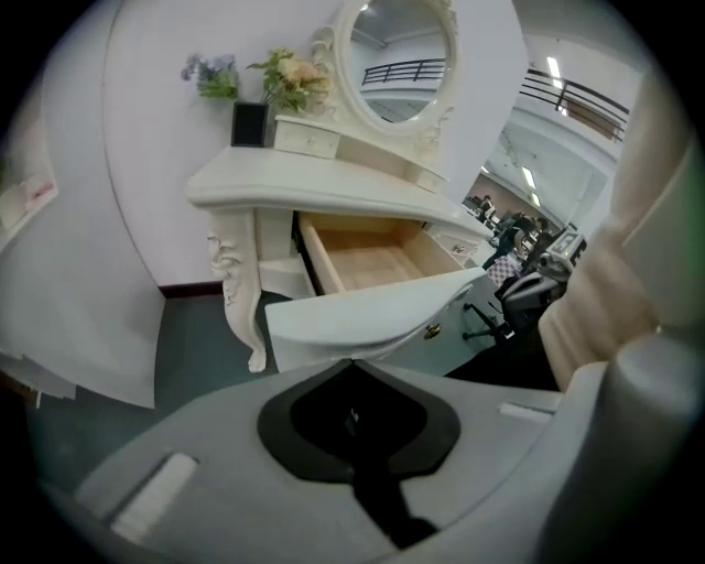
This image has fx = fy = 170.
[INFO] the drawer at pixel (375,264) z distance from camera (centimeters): 37.0
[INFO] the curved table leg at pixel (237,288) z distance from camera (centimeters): 28.4
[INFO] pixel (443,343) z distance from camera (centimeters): 115.3
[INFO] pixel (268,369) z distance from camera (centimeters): 64.6
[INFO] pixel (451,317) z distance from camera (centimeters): 137.3
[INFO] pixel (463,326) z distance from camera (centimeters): 135.6
